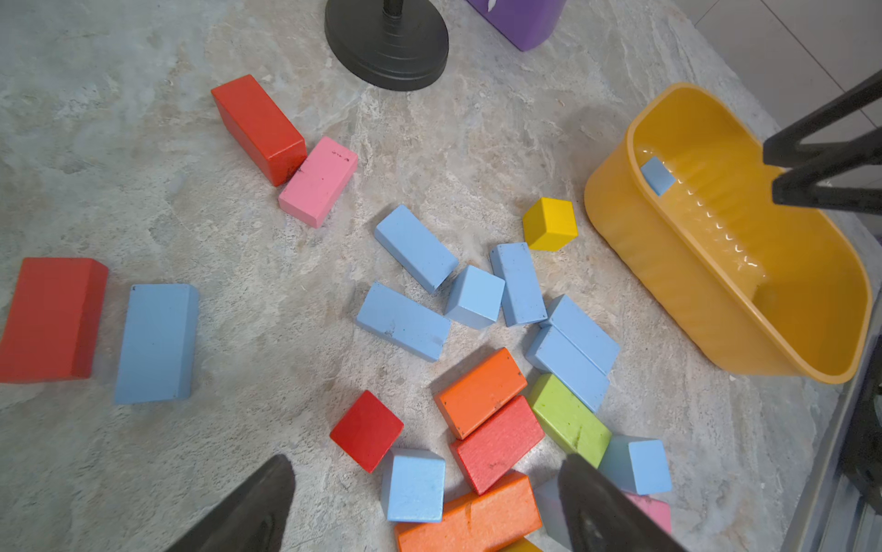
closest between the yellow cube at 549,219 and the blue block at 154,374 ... the blue block
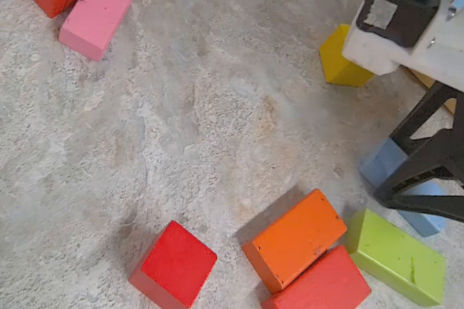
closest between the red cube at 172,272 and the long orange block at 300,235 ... the red cube
